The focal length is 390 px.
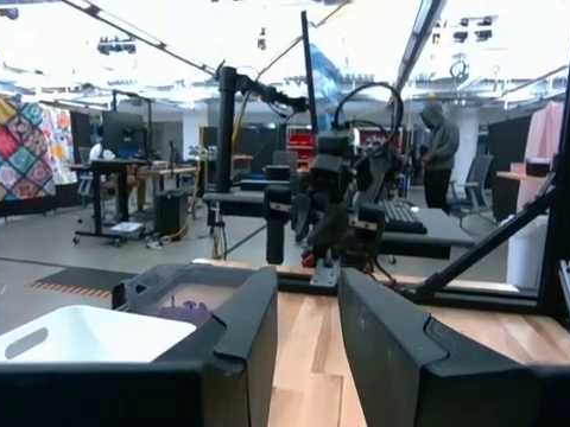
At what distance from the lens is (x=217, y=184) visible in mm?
1226

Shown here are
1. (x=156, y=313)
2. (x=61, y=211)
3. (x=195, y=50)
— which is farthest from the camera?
(x=61, y=211)

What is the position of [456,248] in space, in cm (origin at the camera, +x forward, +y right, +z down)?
(103.0, 45.5, 9.3)

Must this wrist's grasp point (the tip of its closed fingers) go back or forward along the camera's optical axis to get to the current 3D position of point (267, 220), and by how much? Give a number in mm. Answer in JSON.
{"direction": "forward", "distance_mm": 524}

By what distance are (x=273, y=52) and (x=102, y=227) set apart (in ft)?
9.959

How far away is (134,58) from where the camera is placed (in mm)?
5424

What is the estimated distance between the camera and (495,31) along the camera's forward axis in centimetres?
494.5

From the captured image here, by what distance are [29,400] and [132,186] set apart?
17.000 ft

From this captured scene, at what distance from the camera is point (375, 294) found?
87 millimetres

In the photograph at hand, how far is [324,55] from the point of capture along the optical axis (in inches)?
49.18

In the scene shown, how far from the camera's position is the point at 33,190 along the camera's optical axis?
5.518 metres

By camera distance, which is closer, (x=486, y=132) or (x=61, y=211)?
(x=486, y=132)

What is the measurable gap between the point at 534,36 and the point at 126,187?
17.956ft

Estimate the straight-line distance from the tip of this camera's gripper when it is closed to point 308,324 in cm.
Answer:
56.2

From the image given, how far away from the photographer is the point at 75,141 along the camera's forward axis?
5.779 m

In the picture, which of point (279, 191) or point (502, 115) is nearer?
point (279, 191)

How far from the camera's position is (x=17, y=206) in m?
5.268

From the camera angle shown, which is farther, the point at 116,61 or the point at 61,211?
the point at 61,211

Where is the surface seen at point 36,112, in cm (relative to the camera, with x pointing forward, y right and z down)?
(550.9, -365.7, -149.1)

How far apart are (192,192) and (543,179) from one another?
3.866m

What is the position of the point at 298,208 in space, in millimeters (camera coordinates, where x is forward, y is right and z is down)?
(574, 20, -8)

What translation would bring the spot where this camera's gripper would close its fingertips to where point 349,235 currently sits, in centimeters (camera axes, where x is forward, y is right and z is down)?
(47.7, 9.0, 1.3)

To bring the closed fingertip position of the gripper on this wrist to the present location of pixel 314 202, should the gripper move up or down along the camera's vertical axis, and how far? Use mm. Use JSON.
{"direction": "up", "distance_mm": 37}

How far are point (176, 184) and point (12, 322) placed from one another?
299.5cm

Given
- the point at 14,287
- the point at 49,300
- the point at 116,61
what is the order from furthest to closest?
the point at 116,61
the point at 14,287
the point at 49,300

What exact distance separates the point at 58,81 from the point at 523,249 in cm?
619.3

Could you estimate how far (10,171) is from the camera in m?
5.226
